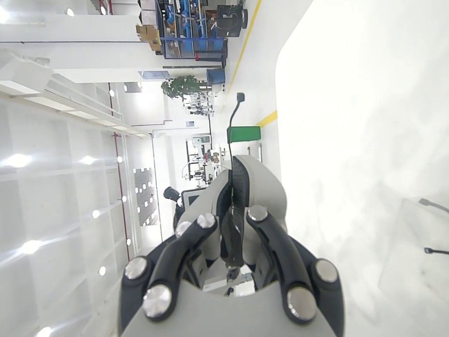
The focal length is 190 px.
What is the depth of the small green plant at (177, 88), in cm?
555.1
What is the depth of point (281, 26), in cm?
182.1
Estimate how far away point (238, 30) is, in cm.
318.5
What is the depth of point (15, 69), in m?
3.73
